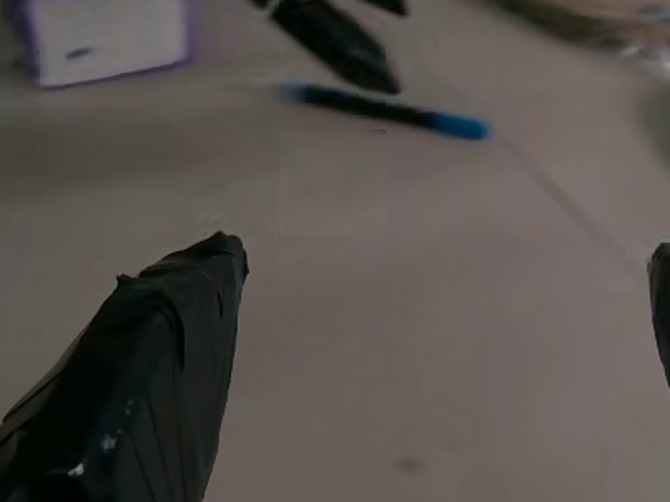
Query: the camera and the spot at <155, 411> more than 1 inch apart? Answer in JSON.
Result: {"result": true}
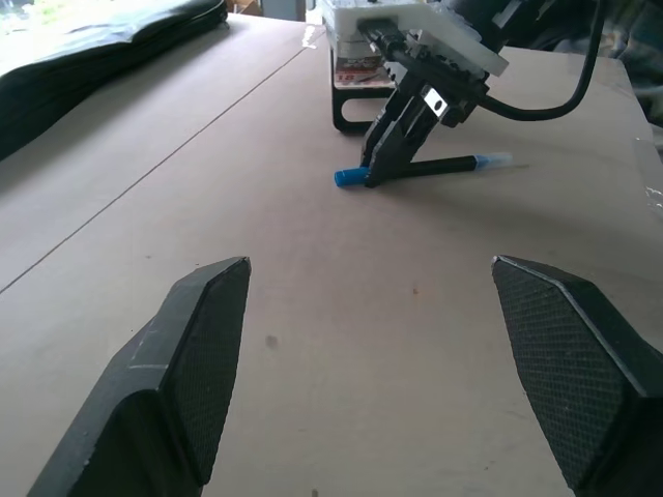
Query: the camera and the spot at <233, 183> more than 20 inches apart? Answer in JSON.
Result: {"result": false}
